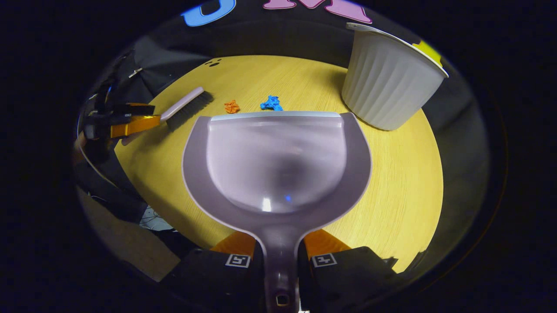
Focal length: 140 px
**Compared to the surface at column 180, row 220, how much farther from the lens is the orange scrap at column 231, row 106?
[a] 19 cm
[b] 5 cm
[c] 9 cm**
c

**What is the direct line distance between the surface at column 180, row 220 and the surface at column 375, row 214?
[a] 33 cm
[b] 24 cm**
a

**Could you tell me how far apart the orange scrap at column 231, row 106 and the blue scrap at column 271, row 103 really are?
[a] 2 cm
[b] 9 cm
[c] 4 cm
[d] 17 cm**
b

